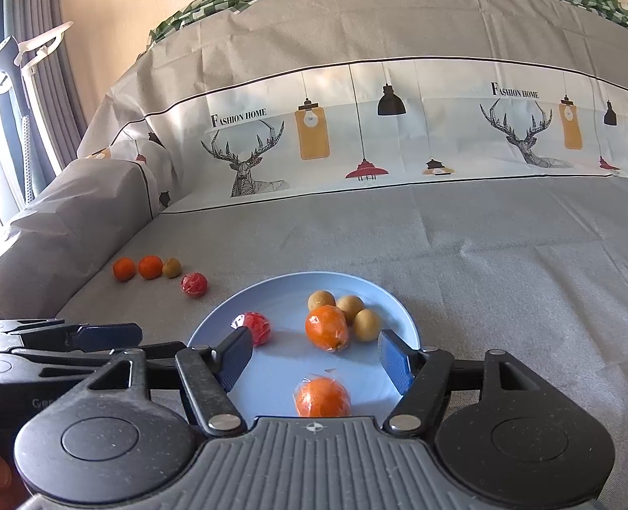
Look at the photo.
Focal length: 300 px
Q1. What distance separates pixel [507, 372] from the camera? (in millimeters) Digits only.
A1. 74

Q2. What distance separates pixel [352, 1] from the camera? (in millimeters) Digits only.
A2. 473

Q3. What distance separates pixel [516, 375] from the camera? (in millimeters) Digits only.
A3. 68

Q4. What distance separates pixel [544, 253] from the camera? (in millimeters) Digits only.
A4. 293

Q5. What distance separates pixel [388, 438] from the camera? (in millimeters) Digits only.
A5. 51

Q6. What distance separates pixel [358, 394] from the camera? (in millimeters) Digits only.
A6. 211

